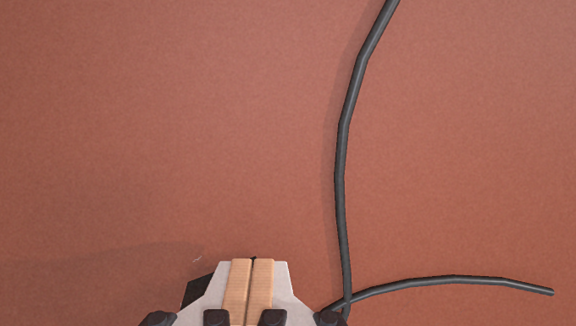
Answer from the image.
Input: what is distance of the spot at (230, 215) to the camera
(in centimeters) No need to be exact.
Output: 12
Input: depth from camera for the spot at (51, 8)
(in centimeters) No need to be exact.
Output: 9
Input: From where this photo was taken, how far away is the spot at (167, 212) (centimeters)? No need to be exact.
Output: 12
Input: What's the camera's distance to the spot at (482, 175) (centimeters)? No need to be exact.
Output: 12
